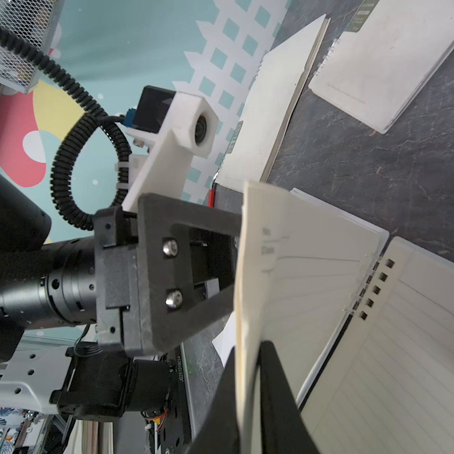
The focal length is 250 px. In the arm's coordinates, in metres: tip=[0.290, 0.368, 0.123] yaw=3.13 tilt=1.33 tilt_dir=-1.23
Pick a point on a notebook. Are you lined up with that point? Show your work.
Notebook: at (398, 38)
Spot straight below the gripper: (413, 394)
Error right in the picture ≈ 0.094 m (measured parallel to the ground, though from here the point appears left of the landing spot)
Error up in the picture ≈ 0.253 m
Picture right, in the arm's axes = (cos(yaw), sin(yaw)) = (cos(3.13), sin(3.13)) = (-1.000, 0.012)
Picture up, in the arm's axes = (-sin(yaw), cos(yaw)) = (-0.012, -1.000)
Move = error right × picture right + error up × picture up = 0.094 × (-1.000, 0.012) + 0.253 × (-0.012, -1.000) = (-0.097, -0.252) m
Goal = tip + move = (0.290, 0.368) + (-0.097, -0.252) = (0.193, 0.116) m
Distance to move = √((-0.097)² + (-0.252)²) = 0.270 m
Lined up (within 0.02 m)? 0.270 ≥ 0.02, so no
